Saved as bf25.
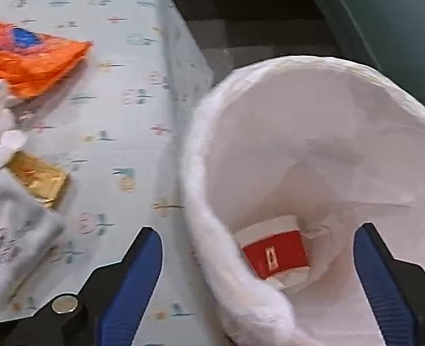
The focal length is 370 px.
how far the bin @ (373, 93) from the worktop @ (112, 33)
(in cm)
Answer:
Straight line: 25.4 cm.
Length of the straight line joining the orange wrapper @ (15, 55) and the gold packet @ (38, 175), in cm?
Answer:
Just about 11.6 cm.
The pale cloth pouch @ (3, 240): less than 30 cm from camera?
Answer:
yes
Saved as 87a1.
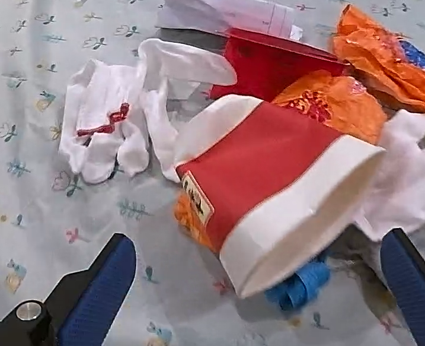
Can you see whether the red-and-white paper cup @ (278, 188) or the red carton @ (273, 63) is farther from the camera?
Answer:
The red carton is further away.
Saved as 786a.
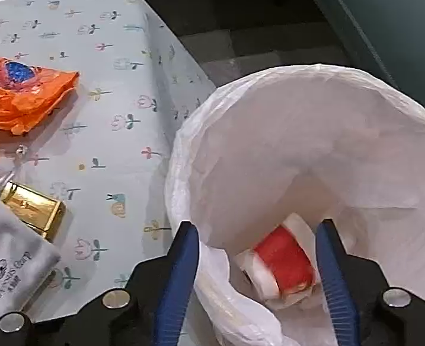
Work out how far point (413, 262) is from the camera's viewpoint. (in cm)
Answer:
It's about 31.6 cm away.
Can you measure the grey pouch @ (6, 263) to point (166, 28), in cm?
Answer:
roughly 34.7 cm
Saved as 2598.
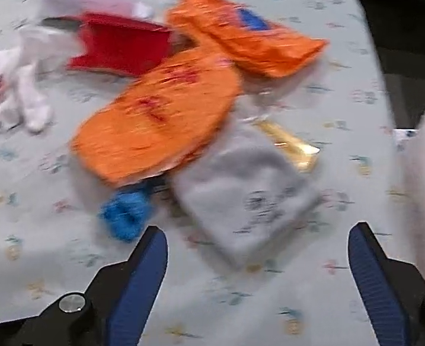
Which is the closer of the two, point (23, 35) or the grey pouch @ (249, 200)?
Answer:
The grey pouch @ (249, 200) is nearer the lens.
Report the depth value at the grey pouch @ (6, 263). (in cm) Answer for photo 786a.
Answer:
Estimated at 21.7 cm.
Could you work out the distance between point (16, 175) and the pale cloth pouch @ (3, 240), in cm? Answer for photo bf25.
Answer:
About 5.0 cm.
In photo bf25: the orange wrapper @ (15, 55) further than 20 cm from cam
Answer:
yes
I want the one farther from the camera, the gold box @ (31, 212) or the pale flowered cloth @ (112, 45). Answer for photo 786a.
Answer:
The pale flowered cloth, by depth.
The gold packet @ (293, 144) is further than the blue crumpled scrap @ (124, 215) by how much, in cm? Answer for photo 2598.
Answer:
3.7 cm behind.
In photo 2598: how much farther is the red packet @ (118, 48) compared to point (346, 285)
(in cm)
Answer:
By about 7.4 cm.
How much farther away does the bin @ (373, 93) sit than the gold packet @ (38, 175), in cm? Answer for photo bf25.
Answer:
7.5 cm more distance.
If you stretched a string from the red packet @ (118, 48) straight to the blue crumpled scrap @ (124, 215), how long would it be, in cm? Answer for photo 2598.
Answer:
15.7 cm or so.
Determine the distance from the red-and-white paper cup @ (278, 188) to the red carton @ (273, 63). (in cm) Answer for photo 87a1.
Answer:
About 12.3 cm.
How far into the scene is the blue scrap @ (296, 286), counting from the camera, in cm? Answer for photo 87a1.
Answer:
17.1 cm or so.
